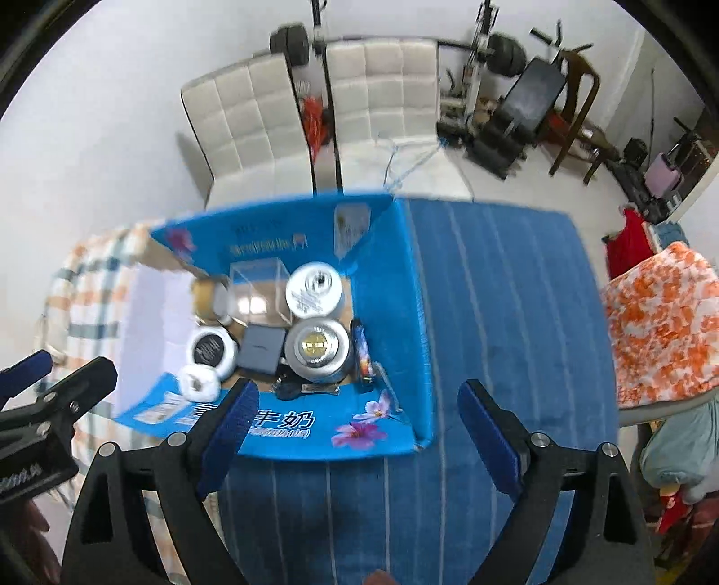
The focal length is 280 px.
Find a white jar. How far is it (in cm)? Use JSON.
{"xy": [313, 288], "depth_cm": 31.2}
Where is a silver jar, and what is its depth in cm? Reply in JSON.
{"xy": [318, 347], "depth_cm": 27.2}
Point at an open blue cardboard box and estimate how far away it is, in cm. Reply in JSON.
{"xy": [396, 288], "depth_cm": 26.0}
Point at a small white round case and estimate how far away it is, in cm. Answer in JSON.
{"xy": [199, 383], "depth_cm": 26.9}
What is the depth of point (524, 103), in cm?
106.7
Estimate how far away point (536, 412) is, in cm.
28.2
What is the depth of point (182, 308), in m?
0.335
